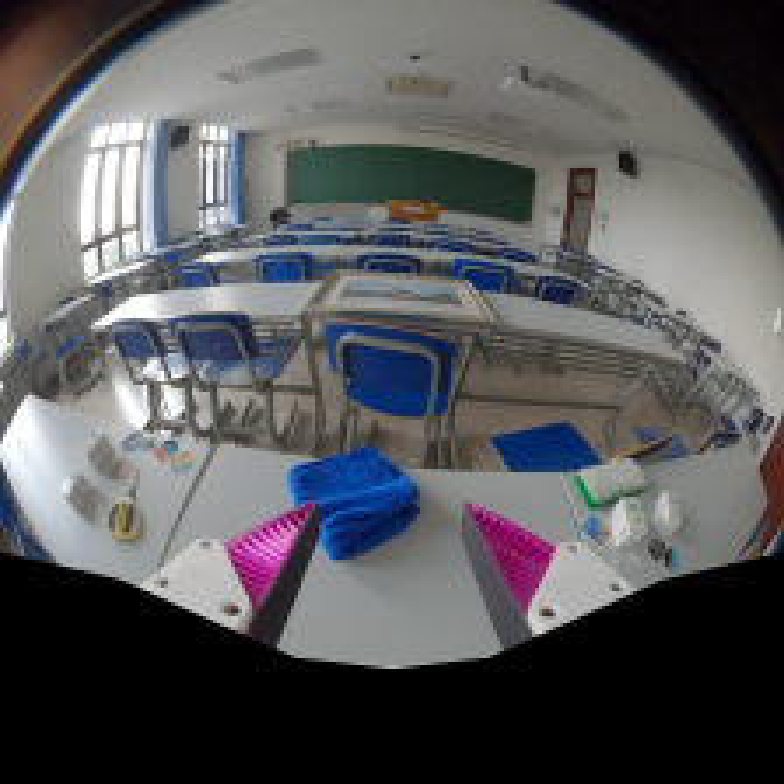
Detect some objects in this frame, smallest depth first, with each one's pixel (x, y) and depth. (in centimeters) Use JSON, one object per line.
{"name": "white small box", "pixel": [628, 526], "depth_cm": 32.1}
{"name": "blue towel", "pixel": [365, 502], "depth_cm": 36.8}
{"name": "blue chair", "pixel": [383, 369], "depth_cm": 90.8}
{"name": "blue chair", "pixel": [222, 348], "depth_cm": 97.7}
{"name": "framed picture", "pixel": [344, 292], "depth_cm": 109.5}
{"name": "blue chair", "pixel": [197, 274], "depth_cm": 163.1}
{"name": "blue chair", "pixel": [386, 260], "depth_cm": 165.4}
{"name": "blue chair", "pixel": [551, 288], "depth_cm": 172.8}
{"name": "blue chair", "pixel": [495, 278], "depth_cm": 174.3}
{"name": "blue chair", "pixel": [292, 267], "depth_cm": 174.9}
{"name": "brown door", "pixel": [582, 180], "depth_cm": 427.9}
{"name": "blue curtain", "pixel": [236, 176], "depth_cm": 470.5}
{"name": "green chalkboard", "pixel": [351, 173], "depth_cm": 530.5}

